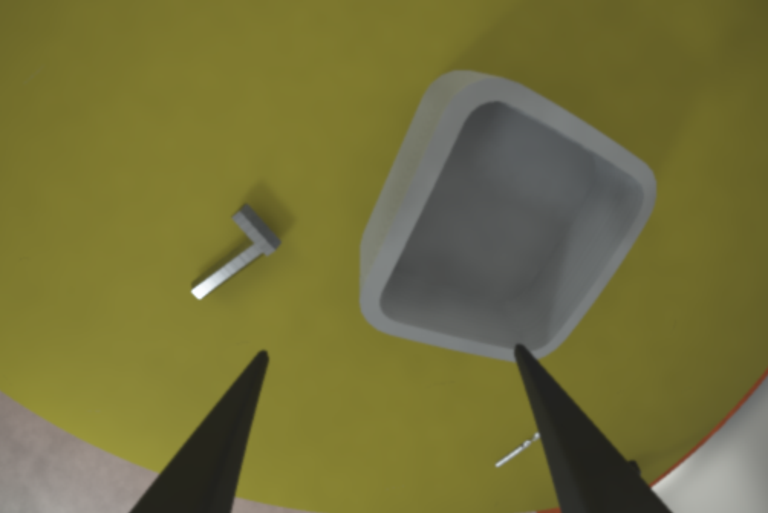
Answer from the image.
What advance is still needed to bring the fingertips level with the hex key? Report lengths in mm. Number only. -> 41
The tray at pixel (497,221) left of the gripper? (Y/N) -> N
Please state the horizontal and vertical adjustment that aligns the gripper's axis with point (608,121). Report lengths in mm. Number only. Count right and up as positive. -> [95, 70]
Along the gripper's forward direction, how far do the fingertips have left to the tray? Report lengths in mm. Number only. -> 51
